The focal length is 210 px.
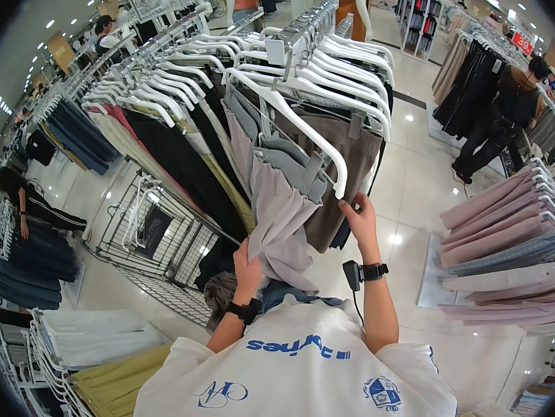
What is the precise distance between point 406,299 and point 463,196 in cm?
107.8

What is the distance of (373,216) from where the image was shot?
0.46m

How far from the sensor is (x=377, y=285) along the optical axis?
0.40 m

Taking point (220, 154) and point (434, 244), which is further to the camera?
point (434, 244)

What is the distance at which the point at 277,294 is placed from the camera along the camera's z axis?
2.325ft

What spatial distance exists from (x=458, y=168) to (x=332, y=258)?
1415 mm

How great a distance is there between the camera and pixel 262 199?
1.646ft

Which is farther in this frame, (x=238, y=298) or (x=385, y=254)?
(x=385, y=254)

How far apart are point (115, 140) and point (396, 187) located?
6.111 ft

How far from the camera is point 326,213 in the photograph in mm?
694

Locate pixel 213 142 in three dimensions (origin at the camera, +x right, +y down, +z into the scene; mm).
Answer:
(-181, -185, 567)

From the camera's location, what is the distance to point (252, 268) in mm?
457

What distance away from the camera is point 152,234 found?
3.100 feet

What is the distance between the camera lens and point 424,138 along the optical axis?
1.59 m

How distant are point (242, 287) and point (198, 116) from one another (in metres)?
0.43

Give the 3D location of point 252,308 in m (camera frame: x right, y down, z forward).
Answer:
(-0.061, 0.245, 0.483)

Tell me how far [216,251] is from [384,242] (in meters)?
1.16

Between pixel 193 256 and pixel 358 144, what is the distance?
1.04m

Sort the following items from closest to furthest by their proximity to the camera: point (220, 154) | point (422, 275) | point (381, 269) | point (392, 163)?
1. point (381, 269)
2. point (220, 154)
3. point (422, 275)
4. point (392, 163)

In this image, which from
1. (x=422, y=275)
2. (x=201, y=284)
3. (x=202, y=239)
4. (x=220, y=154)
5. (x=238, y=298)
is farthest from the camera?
(x=422, y=275)

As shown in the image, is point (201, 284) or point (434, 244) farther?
point (434, 244)

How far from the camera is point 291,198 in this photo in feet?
1.17

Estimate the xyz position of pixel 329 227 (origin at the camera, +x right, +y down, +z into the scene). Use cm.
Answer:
(18.9, 7.1, 76.1)
